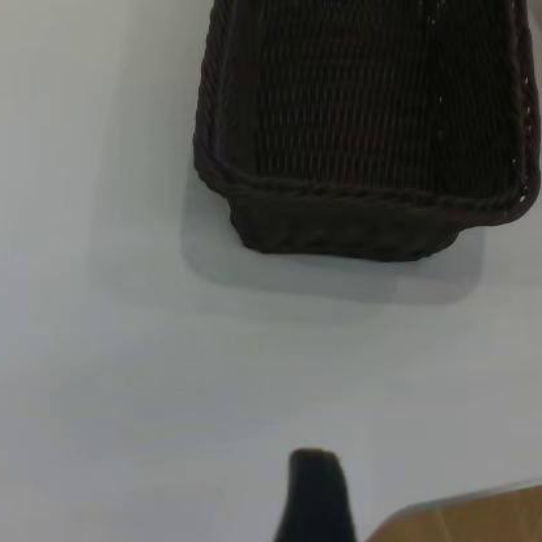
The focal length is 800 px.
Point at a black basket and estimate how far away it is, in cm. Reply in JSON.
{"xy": [374, 131], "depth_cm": 58.9}
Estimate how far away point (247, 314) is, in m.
0.525
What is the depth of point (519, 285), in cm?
53.6
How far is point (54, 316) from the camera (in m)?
0.523
